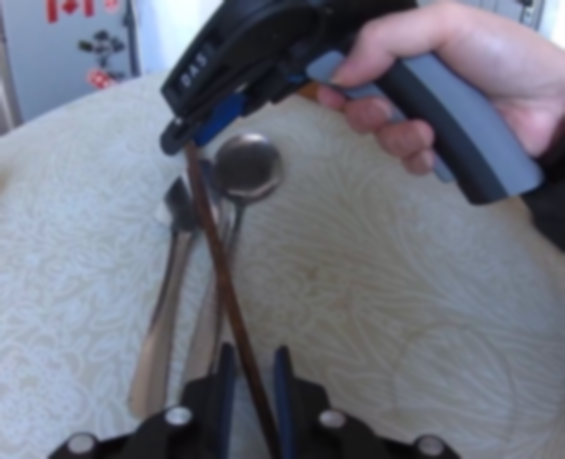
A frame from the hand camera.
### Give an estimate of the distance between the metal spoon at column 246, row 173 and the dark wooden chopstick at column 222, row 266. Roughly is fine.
about 0.07 m

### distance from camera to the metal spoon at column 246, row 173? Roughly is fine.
about 0.20 m

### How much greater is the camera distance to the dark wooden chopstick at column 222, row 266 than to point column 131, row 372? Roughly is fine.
about 0.04 m

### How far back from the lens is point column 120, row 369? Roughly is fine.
about 0.11 m

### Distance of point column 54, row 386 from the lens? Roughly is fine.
about 0.10 m

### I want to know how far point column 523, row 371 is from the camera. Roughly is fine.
about 0.13 m

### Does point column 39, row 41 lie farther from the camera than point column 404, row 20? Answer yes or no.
yes

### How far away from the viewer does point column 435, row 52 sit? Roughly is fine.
about 0.12 m

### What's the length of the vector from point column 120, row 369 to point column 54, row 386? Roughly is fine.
about 0.03 m

